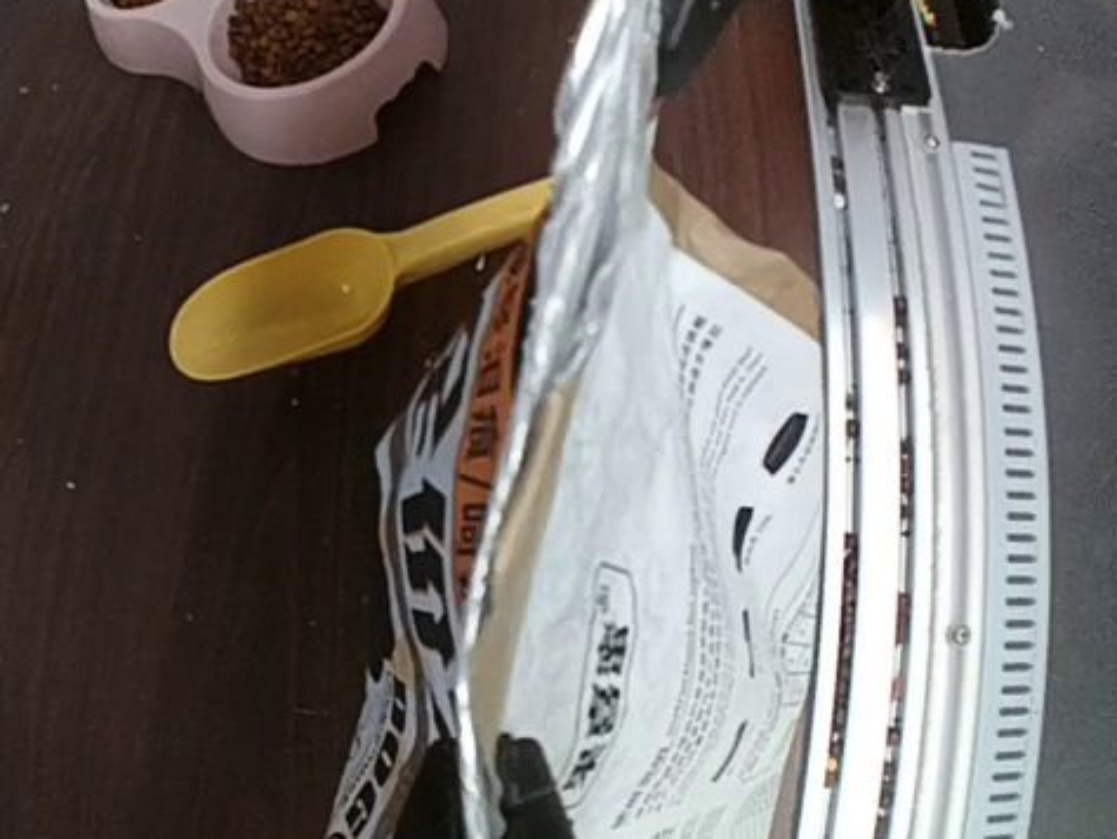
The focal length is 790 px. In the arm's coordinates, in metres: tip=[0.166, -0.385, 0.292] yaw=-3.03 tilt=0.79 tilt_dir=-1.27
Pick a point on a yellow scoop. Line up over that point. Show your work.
Yellow scoop: at (307, 300)
Spot straight below the gripper: (587, 677)
Error right in the picture: about -0.135 m
Error up in the picture: about 0.185 m
Picture right, in the arm's axes = (cos(yaw), sin(yaw)) = (cos(-3.03), sin(-3.03)) = (-0.994, -0.111)
Picture up, in the arm's axes = (-sin(yaw), cos(yaw)) = (0.111, -0.994)
Move = error right * picture right + error up * picture up = -0.135 * (-0.994, -0.111) + 0.185 * (0.111, -0.994) = (0.155, -0.169) m
Target = tip + move = (0.166, -0.385) + (0.155, -0.169) = (0.321, -0.554) m
Length of the move = sqrt(0.155^2 + (-0.169)^2) = 0.229 m
Already lined up (within 0.02 m)? 0.229 >= 0.02, so no
